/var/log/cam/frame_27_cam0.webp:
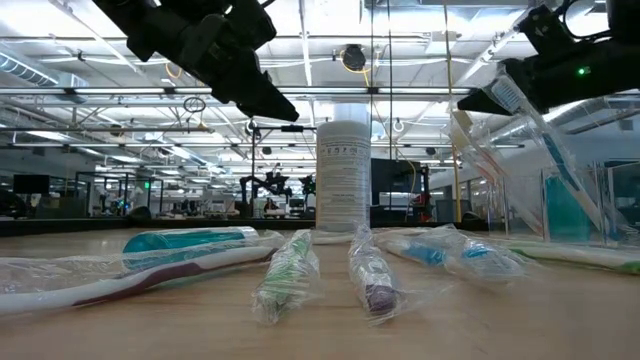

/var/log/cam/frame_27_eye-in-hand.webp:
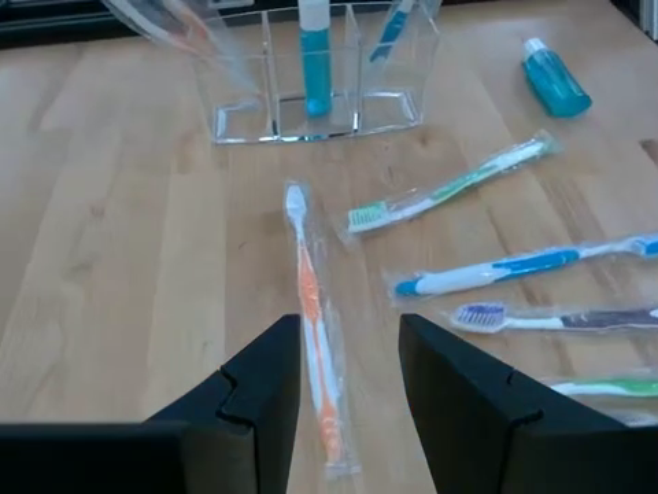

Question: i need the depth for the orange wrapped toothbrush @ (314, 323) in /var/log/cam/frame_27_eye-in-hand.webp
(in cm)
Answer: 26.5 centimetres

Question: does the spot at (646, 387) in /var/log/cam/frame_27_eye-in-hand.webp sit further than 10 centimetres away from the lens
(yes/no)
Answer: yes

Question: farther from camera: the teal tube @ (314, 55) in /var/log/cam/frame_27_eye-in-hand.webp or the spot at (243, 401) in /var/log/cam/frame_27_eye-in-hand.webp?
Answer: the teal tube @ (314, 55) in /var/log/cam/frame_27_eye-in-hand.webp

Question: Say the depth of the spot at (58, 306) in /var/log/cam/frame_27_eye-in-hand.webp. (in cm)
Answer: 27.8 centimetres

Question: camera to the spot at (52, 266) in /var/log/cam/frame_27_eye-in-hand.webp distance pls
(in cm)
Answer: 29.7 centimetres

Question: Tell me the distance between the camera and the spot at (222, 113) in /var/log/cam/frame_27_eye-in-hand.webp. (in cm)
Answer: 39.5 centimetres

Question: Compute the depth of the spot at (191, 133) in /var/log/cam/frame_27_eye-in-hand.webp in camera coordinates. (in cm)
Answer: 37.8 centimetres

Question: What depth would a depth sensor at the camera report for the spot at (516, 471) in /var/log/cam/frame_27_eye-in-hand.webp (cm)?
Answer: 5.9 centimetres

